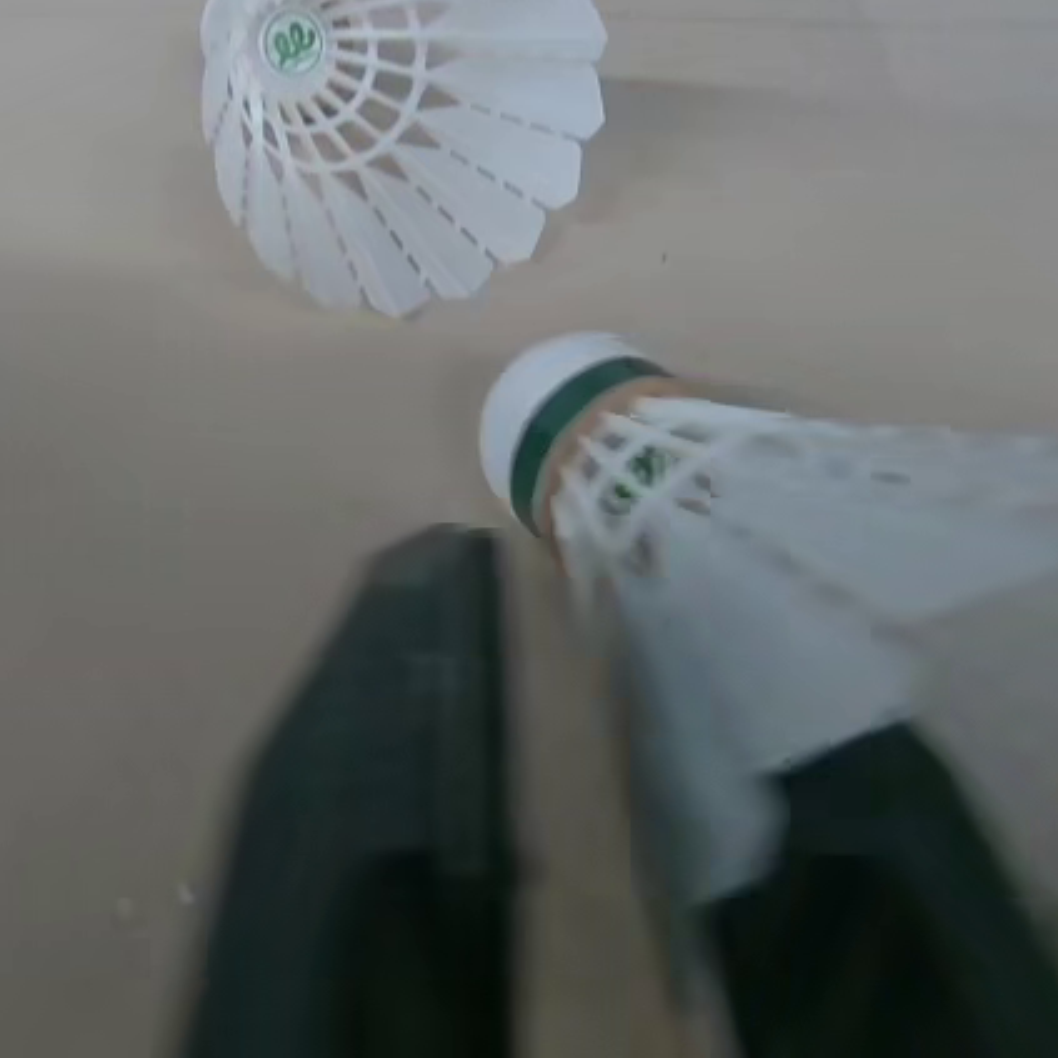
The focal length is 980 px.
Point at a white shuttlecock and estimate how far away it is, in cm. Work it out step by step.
Position in the image: (406, 31)
Edge pixels: (203, 86), (599, 86)
Size in pixels = 599 - 203 = 396 px
True size ≈ 6.4 cm
Depth = focal length × true size / size in pixels = 980 × 6.4 / 396 = 15.8 cm
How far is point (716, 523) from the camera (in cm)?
8.6
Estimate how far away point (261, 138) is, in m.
0.154
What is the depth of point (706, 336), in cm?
14.6
